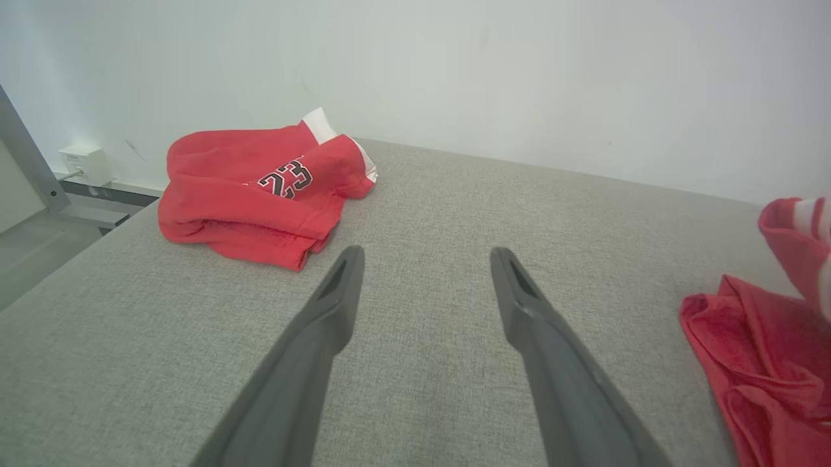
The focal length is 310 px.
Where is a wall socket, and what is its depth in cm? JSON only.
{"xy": [85, 157], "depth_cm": 74.2}
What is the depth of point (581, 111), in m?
0.548
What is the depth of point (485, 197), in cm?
32.2
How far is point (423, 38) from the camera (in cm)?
52.2
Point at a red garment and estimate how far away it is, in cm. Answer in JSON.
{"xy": [757, 333], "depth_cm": 17.8}
